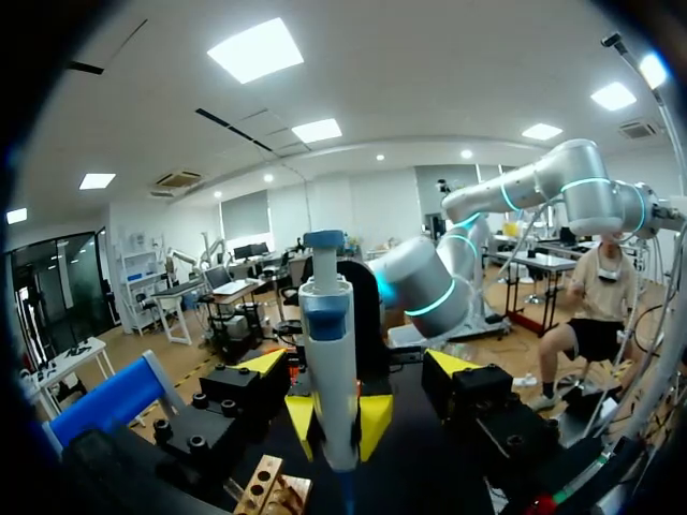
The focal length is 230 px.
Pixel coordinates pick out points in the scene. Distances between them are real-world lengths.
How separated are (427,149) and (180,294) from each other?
184.46 inches

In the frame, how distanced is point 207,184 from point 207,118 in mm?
2449

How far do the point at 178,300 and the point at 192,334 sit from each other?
26.15 inches

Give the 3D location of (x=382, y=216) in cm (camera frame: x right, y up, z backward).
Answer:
(64.5, 120.2, -512.8)

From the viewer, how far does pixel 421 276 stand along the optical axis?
0.32 meters

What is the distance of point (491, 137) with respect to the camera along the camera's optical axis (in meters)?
3.05

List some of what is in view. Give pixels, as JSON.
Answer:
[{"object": "pipette", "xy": [327, 355]}]

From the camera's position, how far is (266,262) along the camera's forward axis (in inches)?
206.53

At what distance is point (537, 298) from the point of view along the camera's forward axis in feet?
8.13

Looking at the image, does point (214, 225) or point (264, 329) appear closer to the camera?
point (264, 329)

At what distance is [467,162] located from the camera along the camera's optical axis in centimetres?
462.0

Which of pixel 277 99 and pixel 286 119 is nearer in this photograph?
pixel 277 99

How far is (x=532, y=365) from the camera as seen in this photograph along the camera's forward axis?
130.2 centimetres

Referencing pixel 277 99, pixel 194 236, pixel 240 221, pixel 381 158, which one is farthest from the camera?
pixel 240 221

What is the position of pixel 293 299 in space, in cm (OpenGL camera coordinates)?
(-66.3, -34.3, -240.5)

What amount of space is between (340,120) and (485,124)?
2206 millimetres

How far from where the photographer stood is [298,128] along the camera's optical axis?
8.173 ft

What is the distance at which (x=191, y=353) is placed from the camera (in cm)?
216.1
